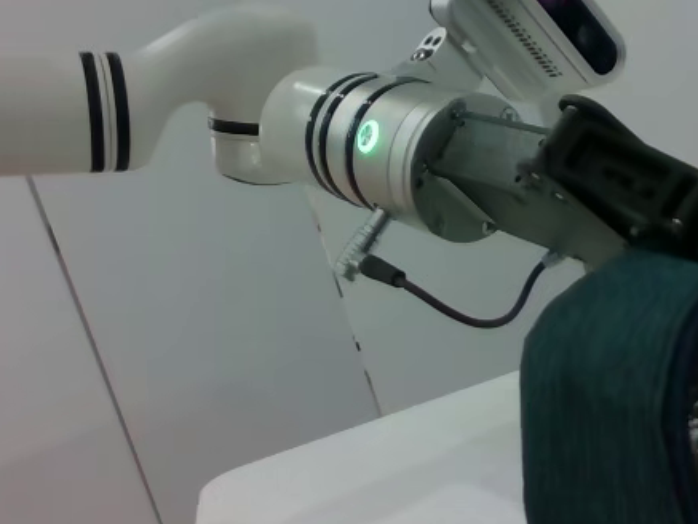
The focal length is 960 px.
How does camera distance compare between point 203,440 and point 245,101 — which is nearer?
point 245,101

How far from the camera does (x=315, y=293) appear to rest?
59.28 inches

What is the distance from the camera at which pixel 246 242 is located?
1485 millimetres

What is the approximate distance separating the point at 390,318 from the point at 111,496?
53.0 centimetres

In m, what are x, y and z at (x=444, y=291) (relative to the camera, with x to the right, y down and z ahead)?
(0.148, 0.046, 1.490)

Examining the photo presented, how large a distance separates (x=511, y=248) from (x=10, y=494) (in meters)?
0.871

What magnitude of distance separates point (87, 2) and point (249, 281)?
0.462 meters

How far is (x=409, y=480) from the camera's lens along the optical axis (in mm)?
612

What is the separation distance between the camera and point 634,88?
3.580ft

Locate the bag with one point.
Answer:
(644,411)

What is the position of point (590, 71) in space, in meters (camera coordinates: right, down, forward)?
(0.114, -0.090, 0.450)

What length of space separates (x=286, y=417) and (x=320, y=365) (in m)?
0.106

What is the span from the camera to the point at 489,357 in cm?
151.0

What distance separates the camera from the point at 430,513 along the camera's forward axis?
0.565 meters

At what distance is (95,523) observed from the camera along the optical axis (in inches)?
62.75

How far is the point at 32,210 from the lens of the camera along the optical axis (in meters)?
1.473

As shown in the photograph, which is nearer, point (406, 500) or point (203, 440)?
point (406, 500)
